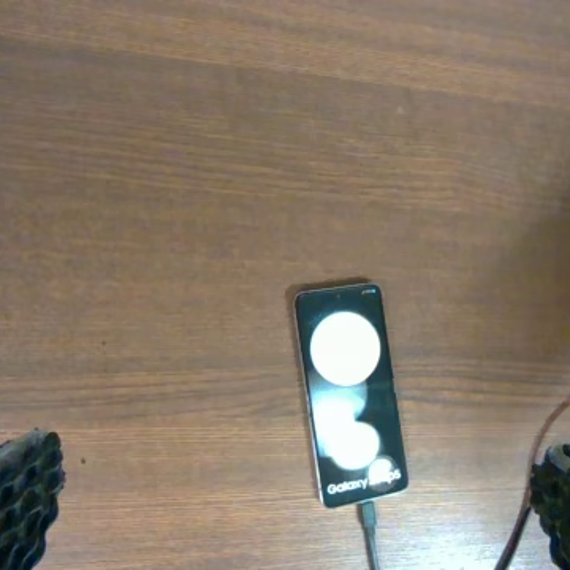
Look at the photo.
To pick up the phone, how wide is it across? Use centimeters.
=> 7.0cm
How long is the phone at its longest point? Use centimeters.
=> 16.4cm
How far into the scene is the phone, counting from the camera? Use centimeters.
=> 40.2cm
